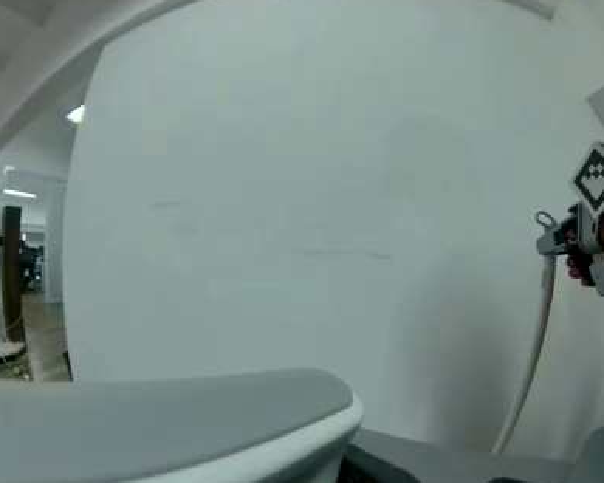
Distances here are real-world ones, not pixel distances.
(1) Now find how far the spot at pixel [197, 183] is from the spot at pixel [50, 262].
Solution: Approx. 4.710 m.
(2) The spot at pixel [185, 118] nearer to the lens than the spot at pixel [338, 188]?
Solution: No.
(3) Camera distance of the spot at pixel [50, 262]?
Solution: Approx. 2.858 m.
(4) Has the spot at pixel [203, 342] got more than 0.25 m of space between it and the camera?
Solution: Yes.
